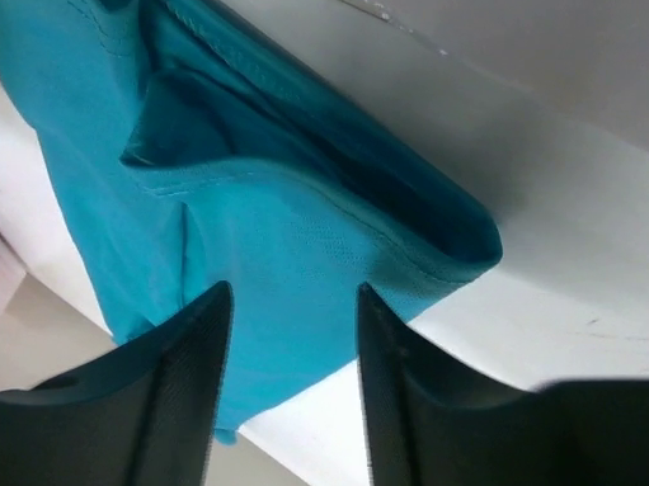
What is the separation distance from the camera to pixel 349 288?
0.17 metres

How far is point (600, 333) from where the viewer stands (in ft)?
0.47

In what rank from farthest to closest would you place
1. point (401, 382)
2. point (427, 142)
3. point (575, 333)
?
point (575, 333)
point (427, 142)
point (401, 382)

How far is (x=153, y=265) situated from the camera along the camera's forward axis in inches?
11.53

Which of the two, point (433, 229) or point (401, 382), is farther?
point (433, 229)

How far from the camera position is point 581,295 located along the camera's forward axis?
0.14m

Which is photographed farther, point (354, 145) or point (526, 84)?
point (354, 145)

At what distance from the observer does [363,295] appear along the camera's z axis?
0.448 ft

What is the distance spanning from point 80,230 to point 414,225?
281 mm

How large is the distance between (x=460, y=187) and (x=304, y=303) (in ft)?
0.31

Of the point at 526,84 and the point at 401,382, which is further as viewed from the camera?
the point at 526,84

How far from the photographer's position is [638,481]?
3.1cm

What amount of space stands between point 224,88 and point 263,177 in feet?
0.10

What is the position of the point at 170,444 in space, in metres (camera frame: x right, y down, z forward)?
(-0.027, 0.036, 0.088)

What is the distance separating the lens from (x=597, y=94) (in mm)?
94

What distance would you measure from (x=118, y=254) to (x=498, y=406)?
338 mm

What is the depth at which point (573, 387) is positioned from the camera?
0.114ft

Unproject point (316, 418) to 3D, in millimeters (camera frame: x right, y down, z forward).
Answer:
(-6, 135, 387)

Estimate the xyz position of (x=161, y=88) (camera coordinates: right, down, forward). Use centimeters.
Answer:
(-4.8, -4.6, 14.6)

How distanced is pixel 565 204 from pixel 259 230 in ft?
0.33

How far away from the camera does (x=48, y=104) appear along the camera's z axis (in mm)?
201

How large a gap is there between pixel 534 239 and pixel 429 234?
2.7 centimetres

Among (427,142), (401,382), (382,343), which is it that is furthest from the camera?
(427,142)
